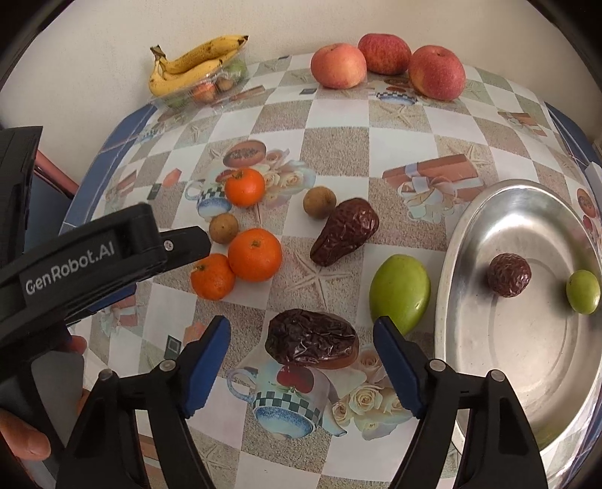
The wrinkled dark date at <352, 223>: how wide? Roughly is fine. 3 cm
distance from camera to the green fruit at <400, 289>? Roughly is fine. 12 cm
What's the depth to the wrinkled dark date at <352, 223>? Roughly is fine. 14 cm
